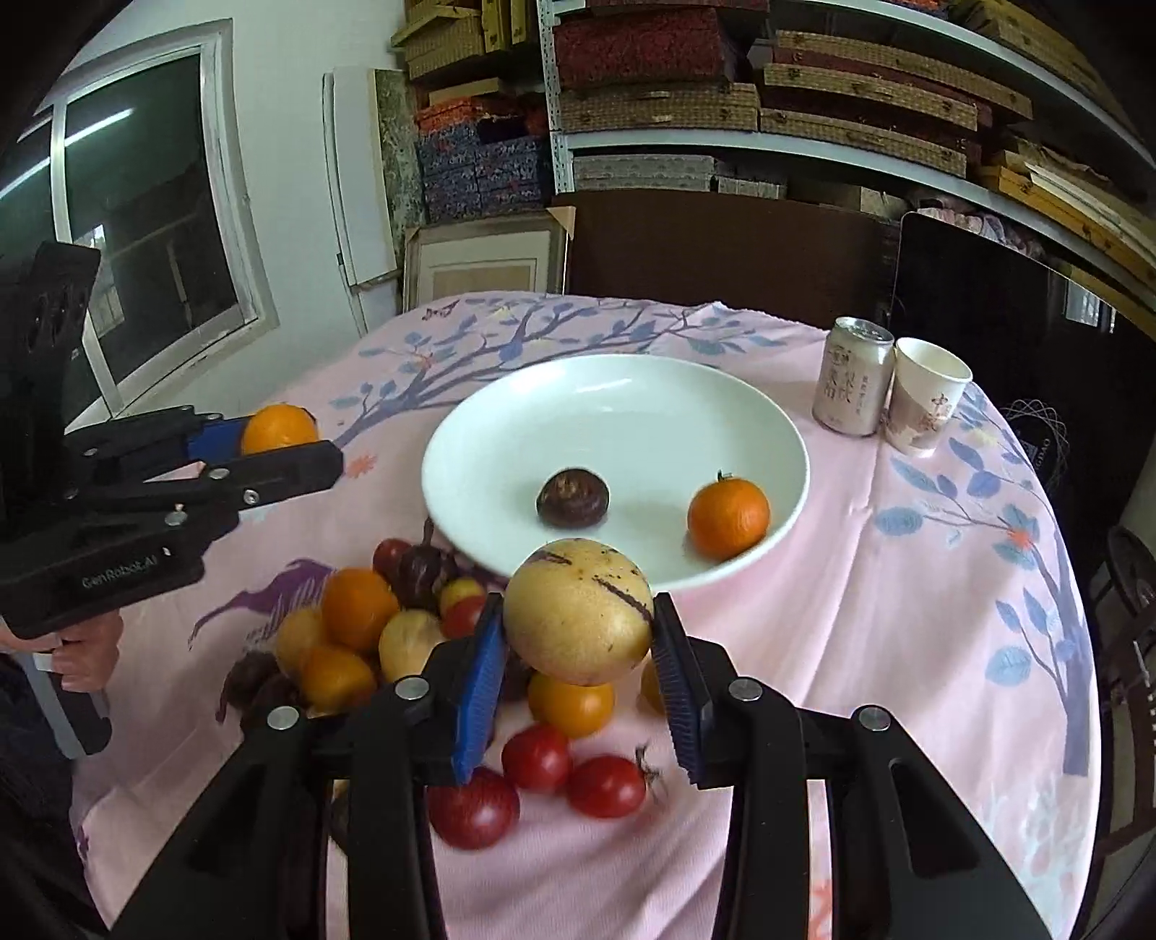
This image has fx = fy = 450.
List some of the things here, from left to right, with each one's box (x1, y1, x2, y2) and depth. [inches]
1. red cherry tomato: [372, 538, 412, 586], 9.2 in
2. picture frame: [402, 210, 573, 311], 45.4 in
3. patterned storage box: [418, 118, 525, 176], 45.1 in
4. white plate: [422, 355, 809, 593], 13.5 in
5. red cherry tomato: [426, 766, 519, 850], 5.1 in
6. red cherry tomato: [441, 594, 487, 639], 7.6 in
7. patterned storage box: [475, 137, 552, 192], 44.2 in
8. red cherry tomato: [501, 724, 571, 794], 5.6 in
9. brown chestnut: [536, 468, 610, 529], 10.2 in
10. red cherry tomato: [566, 755, 647, 819], 5.6 in
11. patterned storage box: [573, 154, 729, 192], 36.7 in
12. silver beverage can: [813, 317, 894, 436], 11.7 in
13. white paper cup: [886, 338, 972, 457], 10.0 in

